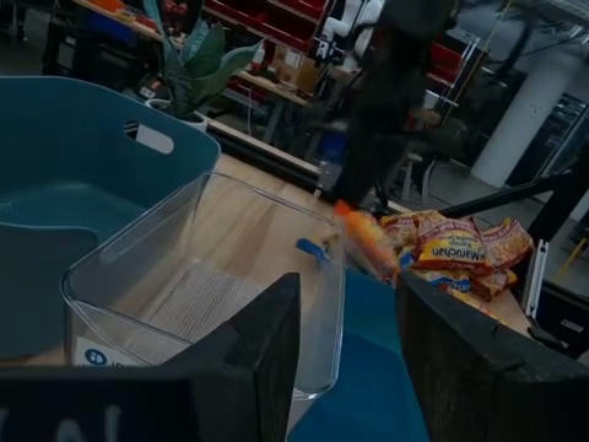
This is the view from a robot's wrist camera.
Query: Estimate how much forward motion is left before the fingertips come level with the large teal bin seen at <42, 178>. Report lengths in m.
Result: 0.319 metres
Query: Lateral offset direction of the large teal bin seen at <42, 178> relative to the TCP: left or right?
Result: Left
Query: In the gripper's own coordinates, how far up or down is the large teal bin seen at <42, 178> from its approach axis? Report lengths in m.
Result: Down: 0.043 metres
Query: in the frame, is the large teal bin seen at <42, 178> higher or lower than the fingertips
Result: Higher
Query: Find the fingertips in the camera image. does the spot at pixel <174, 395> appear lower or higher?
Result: Lower
